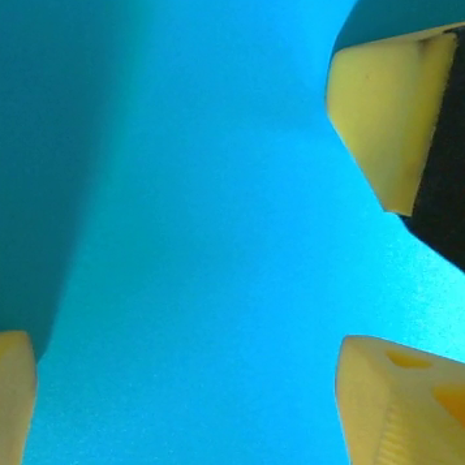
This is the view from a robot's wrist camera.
> Do the fingers need to come up or go down in the wrist cam's view to aim at the teal-blue paper sheet at column 51, row 63?
Up
> how much do we shift the wrist sideways to center the fingers on the teal-blue paper sheet at column 51, row 63
0.024 metres left
> how far forward along the gripper's axis is the teal-blue paper sheet at column 51, row 63 relative to the finger tips
0.022 metres
